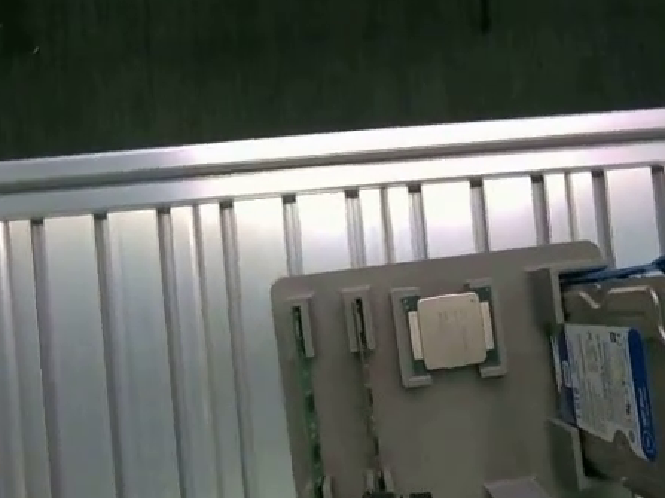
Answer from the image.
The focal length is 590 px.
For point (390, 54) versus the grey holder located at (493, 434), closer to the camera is the grey holder located at (493, 434).
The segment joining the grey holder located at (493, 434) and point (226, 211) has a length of 218 millimetres.
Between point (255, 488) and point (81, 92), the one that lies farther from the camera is point (81, 92).
